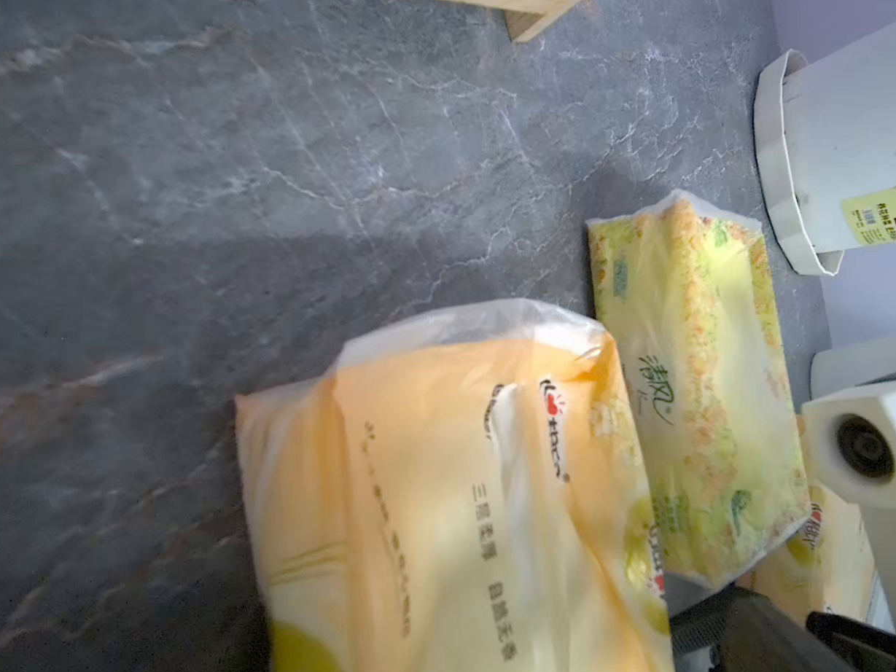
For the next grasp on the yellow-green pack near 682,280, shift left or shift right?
right
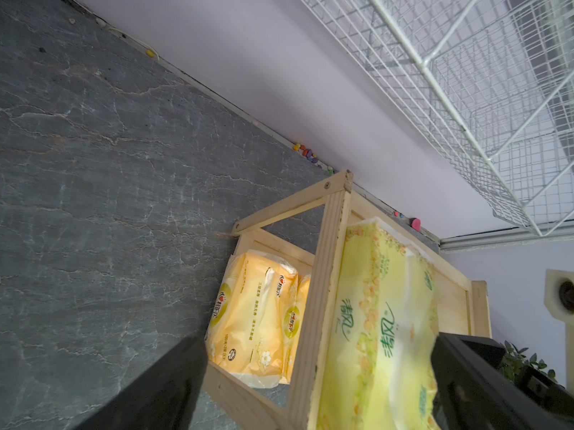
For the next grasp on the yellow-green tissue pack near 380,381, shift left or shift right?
right
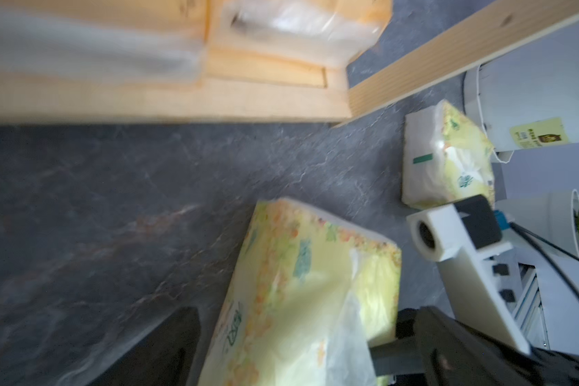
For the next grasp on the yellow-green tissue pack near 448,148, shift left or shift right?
right
